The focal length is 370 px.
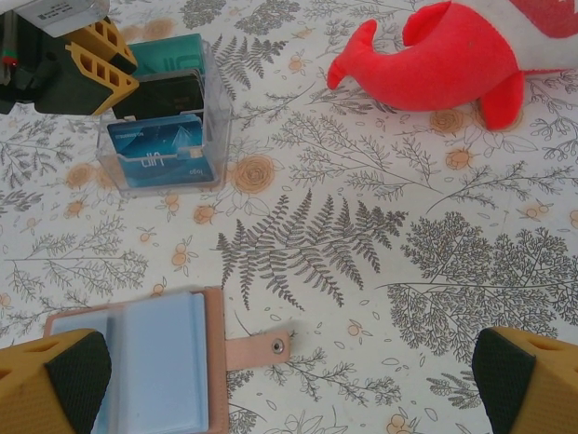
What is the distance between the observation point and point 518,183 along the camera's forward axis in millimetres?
282

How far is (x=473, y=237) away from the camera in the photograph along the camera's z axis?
0.895 feet

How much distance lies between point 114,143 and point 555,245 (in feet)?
1.19

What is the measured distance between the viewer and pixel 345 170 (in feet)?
1.04

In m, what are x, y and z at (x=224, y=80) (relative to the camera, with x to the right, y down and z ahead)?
(-0.068, -0.145, 0.387)

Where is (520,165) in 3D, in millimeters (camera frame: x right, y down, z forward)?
(183, -41, 287)

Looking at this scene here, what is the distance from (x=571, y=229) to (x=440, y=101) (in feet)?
0.44

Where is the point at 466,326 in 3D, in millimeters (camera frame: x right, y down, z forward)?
(122, 75, 251)

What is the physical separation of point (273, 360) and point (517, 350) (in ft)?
0.68

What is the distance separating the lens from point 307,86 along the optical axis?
36.1 centimetres

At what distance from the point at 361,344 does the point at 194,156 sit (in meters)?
0.20

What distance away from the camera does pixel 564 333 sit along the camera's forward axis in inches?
9.35

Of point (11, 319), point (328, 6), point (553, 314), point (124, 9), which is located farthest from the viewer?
point (124, 9)

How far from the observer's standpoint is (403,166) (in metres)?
0.31

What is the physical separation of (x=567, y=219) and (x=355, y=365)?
187 mm

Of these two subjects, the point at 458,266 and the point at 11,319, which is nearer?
the point at 458,266

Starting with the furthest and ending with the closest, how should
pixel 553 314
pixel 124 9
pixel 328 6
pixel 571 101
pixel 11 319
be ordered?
1. pixel 124 9
2. pixel 328 6
3. pixel 11 319
4. pixel 571 101
5. pixel 553 314

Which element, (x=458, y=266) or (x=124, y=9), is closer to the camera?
(x=458, y=266)

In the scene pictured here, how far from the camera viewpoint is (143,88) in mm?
317

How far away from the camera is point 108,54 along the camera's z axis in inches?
10.74

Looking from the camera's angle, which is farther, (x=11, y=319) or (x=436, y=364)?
(x=11, y=319)

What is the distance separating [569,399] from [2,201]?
478 mm

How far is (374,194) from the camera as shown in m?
0.30
